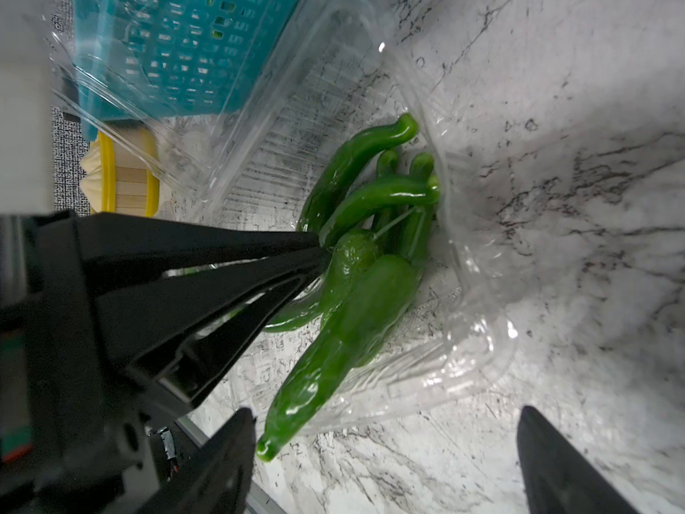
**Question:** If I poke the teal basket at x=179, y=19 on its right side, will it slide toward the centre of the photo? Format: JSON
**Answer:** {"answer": "no"}

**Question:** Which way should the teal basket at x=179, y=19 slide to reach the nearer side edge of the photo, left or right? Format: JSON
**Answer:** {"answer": "left"}

